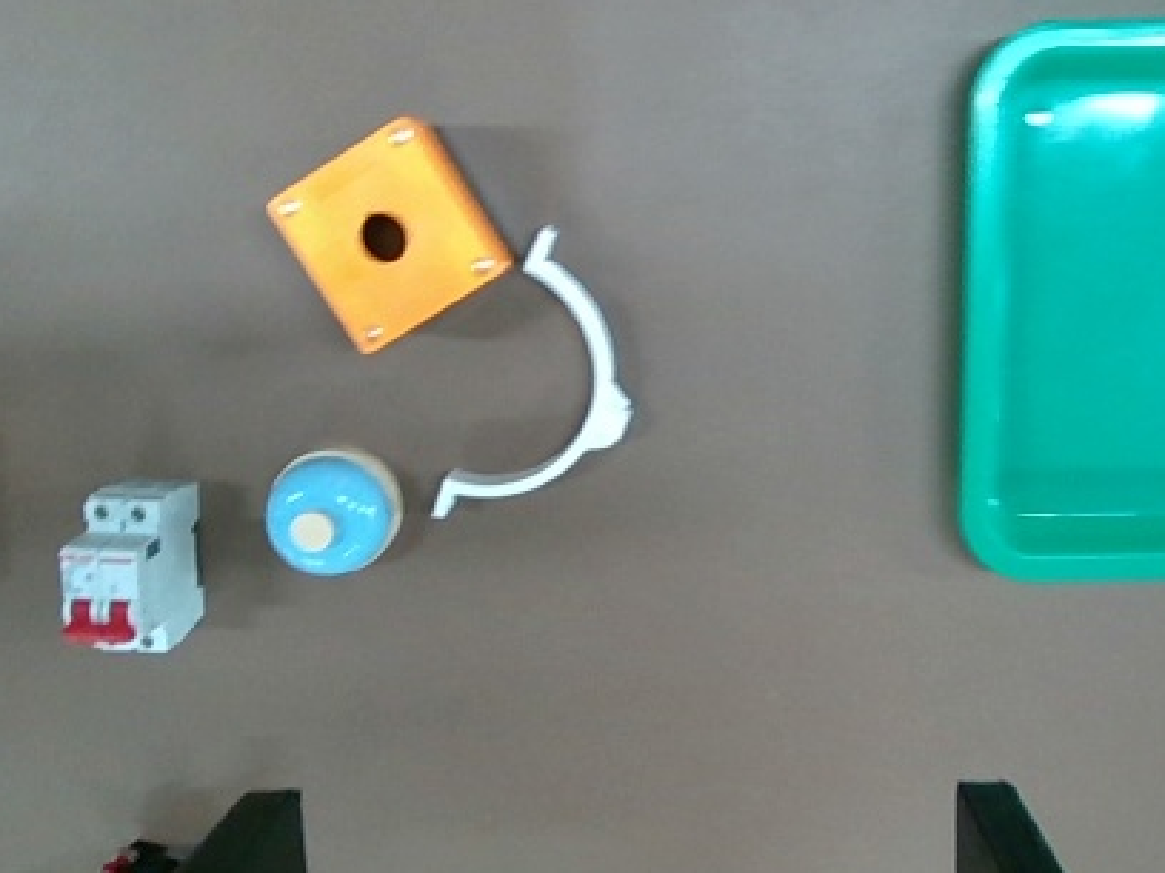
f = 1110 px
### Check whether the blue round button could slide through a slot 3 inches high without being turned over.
yes

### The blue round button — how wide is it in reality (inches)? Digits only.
2.5

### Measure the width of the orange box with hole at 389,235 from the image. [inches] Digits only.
3.1

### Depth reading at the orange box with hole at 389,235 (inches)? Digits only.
18.9

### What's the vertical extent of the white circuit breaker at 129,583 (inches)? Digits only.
2.7

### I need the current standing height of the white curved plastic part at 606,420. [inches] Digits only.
0.6

